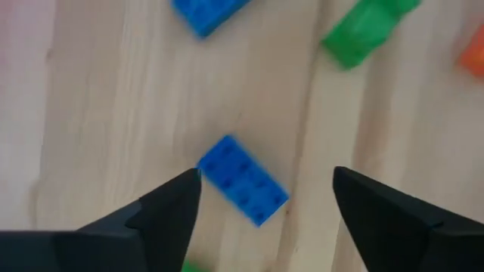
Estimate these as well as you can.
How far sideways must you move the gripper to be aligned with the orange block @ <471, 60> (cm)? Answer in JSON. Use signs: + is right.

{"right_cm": 16.6}

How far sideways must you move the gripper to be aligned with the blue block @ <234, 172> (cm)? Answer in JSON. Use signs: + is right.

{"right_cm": -1.7}

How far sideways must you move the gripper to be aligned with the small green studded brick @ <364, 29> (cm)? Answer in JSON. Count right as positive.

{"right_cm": 7.1}

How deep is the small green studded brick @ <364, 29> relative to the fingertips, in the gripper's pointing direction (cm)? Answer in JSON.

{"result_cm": 8.5}

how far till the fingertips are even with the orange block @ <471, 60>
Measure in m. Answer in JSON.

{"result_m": 0.102}

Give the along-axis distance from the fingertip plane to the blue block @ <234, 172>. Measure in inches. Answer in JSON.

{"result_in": 2.3}

